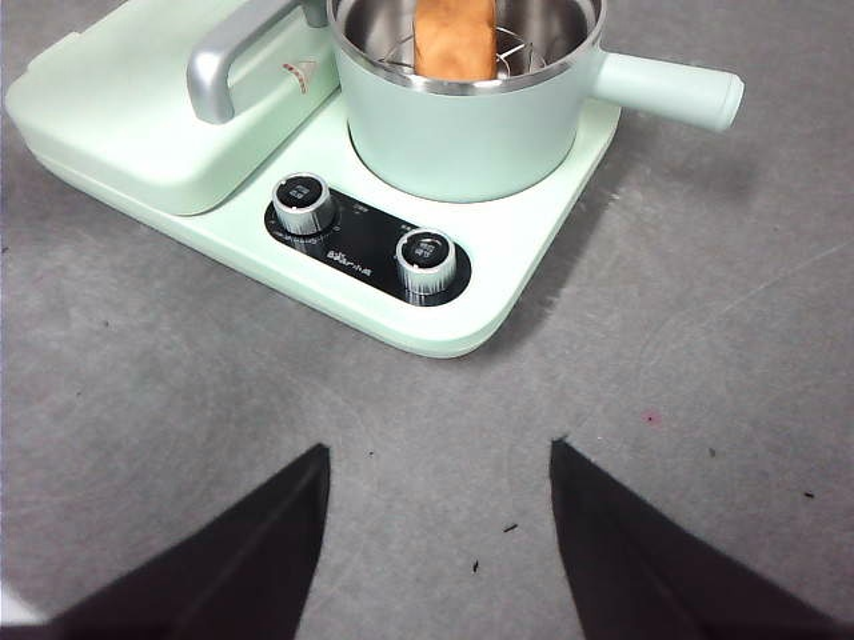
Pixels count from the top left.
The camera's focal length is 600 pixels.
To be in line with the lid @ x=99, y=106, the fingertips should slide 8.2 inches left.
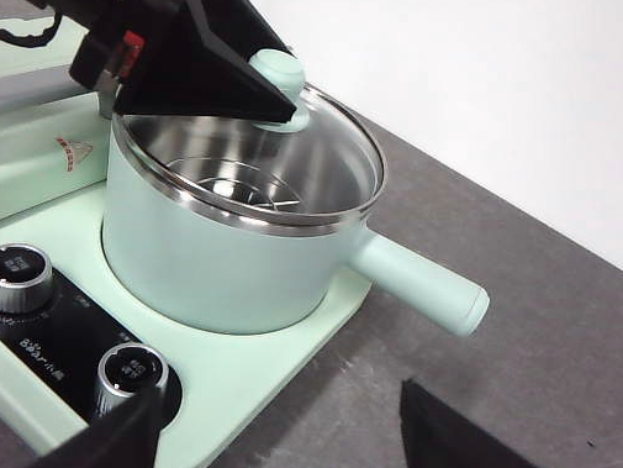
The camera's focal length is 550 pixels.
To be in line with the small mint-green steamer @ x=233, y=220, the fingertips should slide 0.9 inches left.
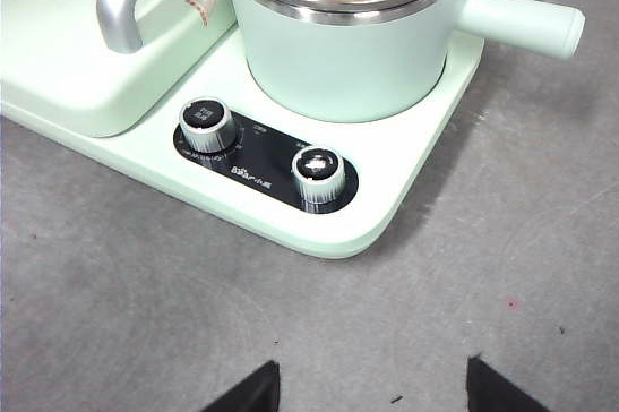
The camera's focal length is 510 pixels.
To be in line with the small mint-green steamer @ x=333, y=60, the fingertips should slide 0.9 inches left.
